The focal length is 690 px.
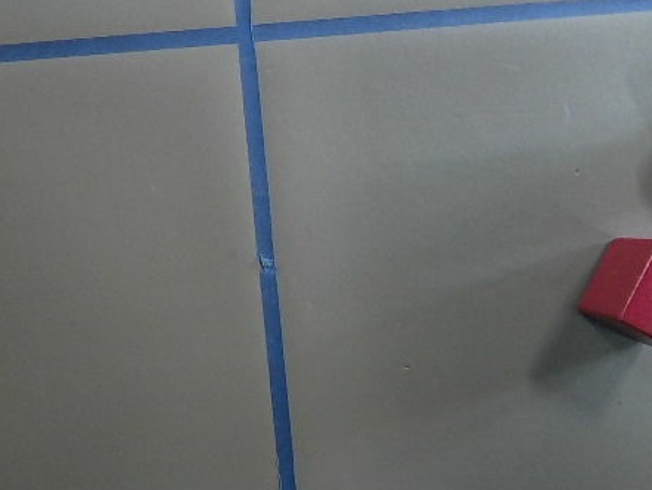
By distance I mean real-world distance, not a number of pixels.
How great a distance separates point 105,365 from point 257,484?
0.374ft

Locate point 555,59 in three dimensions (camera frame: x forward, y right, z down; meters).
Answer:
(0.417, 0.135, -0.109)

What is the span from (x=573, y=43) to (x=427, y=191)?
123 mm

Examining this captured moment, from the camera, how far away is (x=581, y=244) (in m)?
0.420

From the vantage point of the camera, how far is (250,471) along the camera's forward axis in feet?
1.316

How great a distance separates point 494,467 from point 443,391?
56 mm

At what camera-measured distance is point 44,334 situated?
0.389 m

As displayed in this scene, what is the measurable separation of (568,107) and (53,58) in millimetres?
302

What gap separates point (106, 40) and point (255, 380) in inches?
8.45

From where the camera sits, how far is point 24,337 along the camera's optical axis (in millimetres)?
388

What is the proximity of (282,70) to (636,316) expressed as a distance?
9.38 inches

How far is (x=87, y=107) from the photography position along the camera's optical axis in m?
0.391

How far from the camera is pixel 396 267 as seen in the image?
1.342 ft

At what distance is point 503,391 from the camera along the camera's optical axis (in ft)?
1.364

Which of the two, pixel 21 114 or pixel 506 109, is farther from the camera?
pixel 506 109

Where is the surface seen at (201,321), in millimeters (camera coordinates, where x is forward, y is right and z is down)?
(398, -73, 45)

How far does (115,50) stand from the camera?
15.44 inches

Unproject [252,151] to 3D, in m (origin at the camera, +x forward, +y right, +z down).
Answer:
(0.400, -0.043, -0.055)

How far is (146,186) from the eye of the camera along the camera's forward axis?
1.294 feet
